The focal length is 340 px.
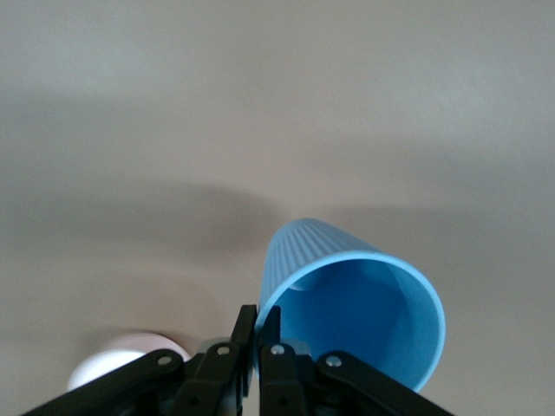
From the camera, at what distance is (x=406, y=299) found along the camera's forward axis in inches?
6.94

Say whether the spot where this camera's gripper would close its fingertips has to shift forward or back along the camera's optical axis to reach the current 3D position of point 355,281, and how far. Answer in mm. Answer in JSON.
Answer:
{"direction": "forward", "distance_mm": 66}

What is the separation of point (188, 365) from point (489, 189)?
12.19 inches

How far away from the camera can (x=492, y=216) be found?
31.9 centimetres

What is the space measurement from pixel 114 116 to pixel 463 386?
18.03 inches

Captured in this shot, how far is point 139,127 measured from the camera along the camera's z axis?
0.946 feet

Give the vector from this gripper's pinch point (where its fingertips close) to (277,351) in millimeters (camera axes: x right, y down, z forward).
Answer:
(10, -13, -47)

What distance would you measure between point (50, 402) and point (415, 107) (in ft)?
0.996

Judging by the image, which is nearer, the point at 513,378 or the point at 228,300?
the point at 228,300

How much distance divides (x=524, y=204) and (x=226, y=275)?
0.961 ft

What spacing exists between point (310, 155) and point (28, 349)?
1.178 feet

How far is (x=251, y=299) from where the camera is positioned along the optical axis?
0.343 meters

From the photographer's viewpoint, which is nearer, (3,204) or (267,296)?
(267,296)

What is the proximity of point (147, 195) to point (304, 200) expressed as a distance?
144 millimetres

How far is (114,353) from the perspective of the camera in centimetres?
32.4

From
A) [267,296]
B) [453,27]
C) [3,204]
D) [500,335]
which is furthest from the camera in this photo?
[500,335]

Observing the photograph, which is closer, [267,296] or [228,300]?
[267,296]

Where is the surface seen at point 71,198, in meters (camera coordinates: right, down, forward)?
(-0.191, -0.013, 0.305)

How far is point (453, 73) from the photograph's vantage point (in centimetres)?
28.2

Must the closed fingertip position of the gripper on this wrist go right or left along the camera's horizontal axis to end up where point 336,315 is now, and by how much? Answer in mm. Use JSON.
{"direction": "right", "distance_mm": 47}

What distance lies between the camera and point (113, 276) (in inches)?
13.03

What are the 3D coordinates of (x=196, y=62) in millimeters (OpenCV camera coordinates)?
(-69, -122, 274)

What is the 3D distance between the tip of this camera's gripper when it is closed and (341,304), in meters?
0.082

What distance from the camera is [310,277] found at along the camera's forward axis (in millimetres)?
270

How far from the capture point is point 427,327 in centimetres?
15.3

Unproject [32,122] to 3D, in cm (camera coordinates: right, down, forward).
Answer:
(-21.1, -7.6, 28.4)

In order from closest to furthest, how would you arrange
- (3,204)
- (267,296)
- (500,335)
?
(267,296), (3,204), (500,335)
